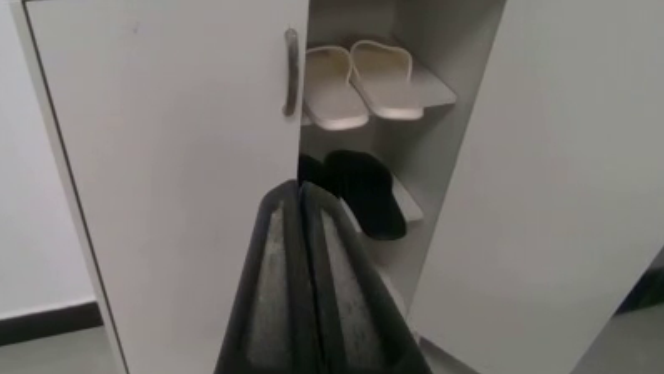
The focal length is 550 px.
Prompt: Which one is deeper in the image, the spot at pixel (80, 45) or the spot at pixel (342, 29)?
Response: Between the spot at pixel (342, 29) and the spot at pixel (80, 45), the one lying at greater depth is the spot at pixel (342, 29).

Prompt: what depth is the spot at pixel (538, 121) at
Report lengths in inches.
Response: The spot at pixel (538, 121) has a depth from the camera of 24.2 inches.

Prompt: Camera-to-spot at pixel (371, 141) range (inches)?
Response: In camera coordinates, the spot at pixel (371, 141) has a depth of 36.7 inches.

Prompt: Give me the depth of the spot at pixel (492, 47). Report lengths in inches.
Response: The spot at pixel (492, 47) is at a depth of 23.7 inches.

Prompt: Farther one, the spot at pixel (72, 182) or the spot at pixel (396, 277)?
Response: Comparing the spot at pixel (396, 277) and the spot at pixel (72, 182), the more distant object is the spot at pixel (396, 277).

